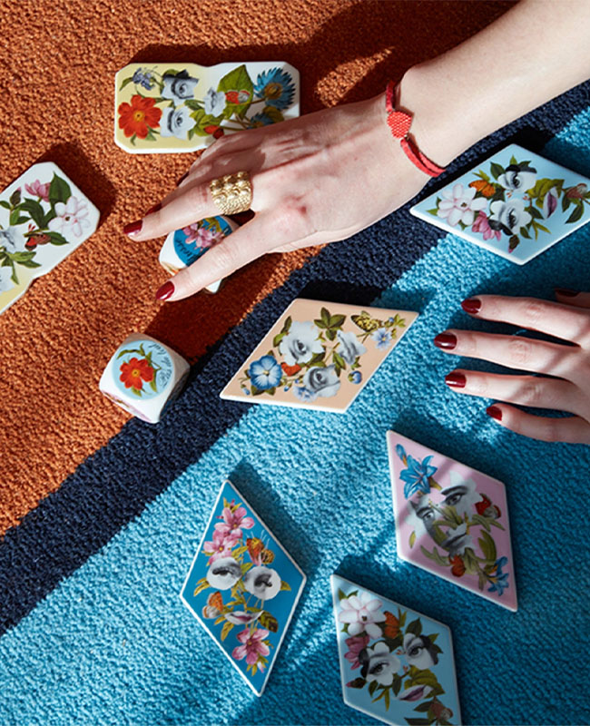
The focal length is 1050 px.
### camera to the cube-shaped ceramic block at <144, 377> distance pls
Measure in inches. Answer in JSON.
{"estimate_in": 26.3}

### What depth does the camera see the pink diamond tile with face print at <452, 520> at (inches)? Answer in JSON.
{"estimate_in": 26.9}

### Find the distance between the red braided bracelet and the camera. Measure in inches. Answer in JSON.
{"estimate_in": 24.3}

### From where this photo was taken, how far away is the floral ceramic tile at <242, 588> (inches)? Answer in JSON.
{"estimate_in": 26.8}

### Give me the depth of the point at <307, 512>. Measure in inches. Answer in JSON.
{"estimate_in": 27.2}

